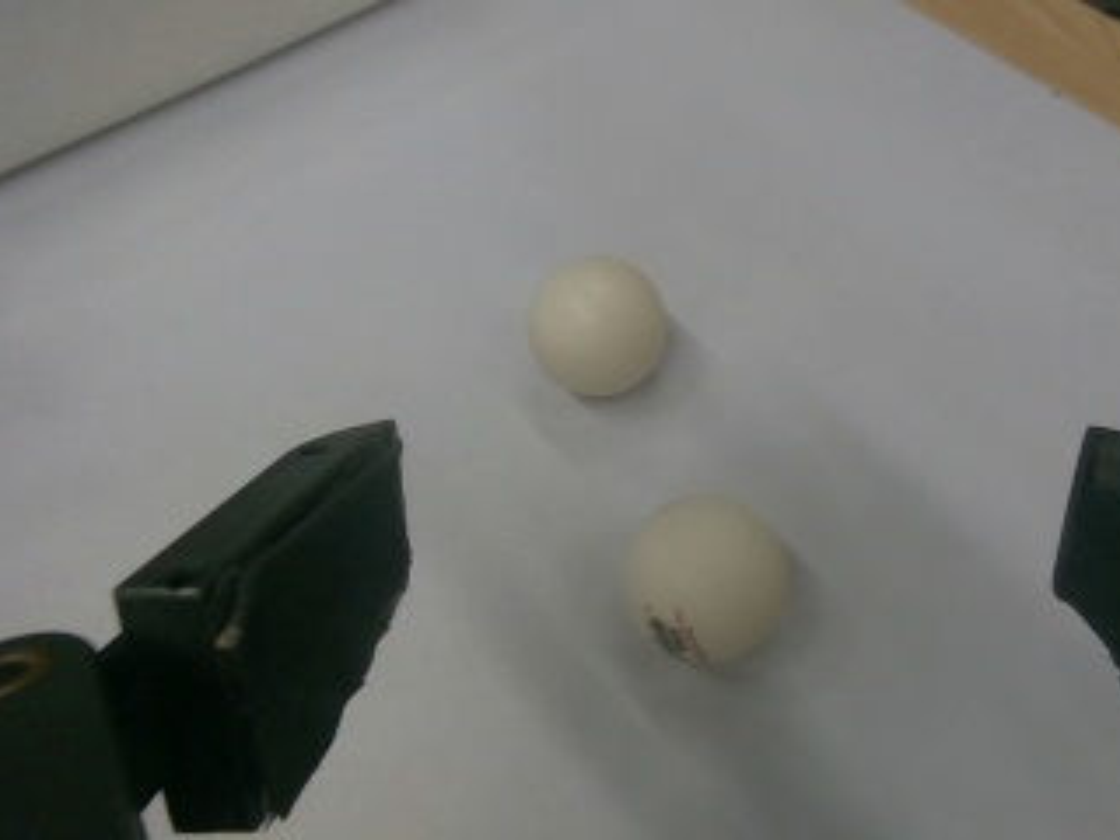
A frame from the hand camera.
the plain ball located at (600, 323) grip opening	3.7 cm
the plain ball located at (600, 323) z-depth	20.2 cm
